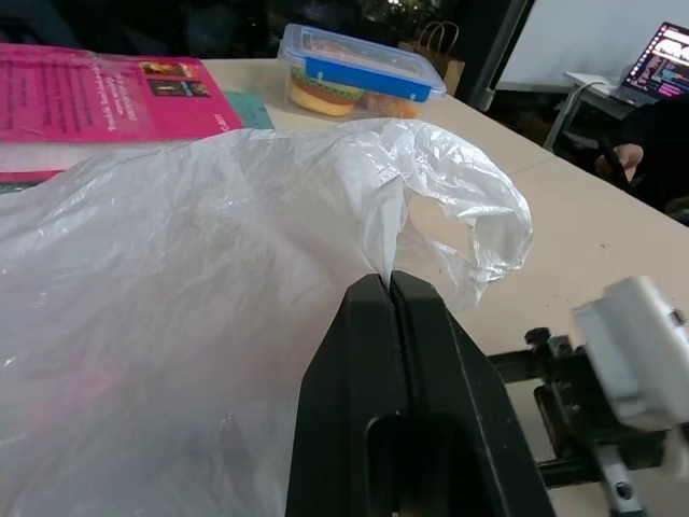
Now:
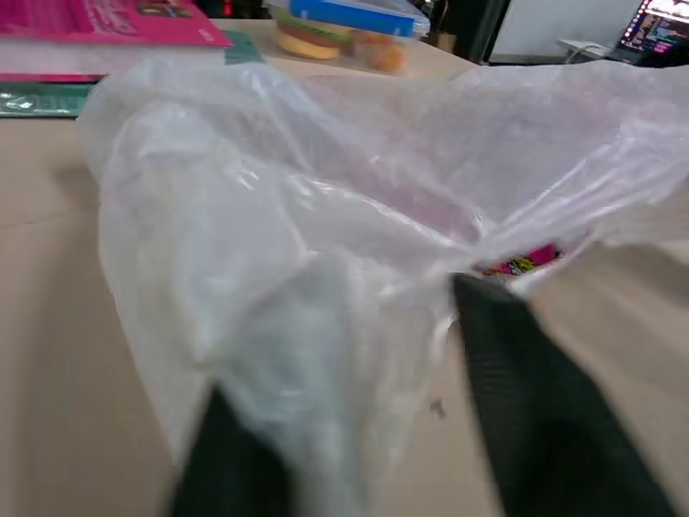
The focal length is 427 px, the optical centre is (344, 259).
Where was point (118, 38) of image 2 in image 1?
[133, 133]
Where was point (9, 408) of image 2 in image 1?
out of view
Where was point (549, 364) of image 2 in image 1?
on the gripper
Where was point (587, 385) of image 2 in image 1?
on the gripper
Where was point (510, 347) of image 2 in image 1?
on the gripper
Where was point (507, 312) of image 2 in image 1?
on the gripper
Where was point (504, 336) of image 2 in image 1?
on the gripper
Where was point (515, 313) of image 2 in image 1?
on the gripper
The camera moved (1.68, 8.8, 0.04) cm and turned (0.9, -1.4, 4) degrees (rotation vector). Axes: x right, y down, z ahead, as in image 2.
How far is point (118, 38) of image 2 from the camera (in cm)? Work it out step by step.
Match in image 1: (133, 133)
Lens distortion: small
Corrected for the turn = (133, 133) rotated by (-0.9, 1.4, -4) degrees = (139, 156)
Disparity in y = 156 - 38 = 118 px
Pixels from centre = 156 - 259 = -103 px
Depth = (focal length · move down - pixels from centre · move ahead) / disparity = (427 · 8.8 - (-103) · 0.04) / 118 = (3757.6 - (-4.12)) / 118 = 3761.72 / 118 = 31.9 cm
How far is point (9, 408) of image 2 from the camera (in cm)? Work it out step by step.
Match in image 1: out of view, so can't triangulate
Depth ≈ 14.1 cm
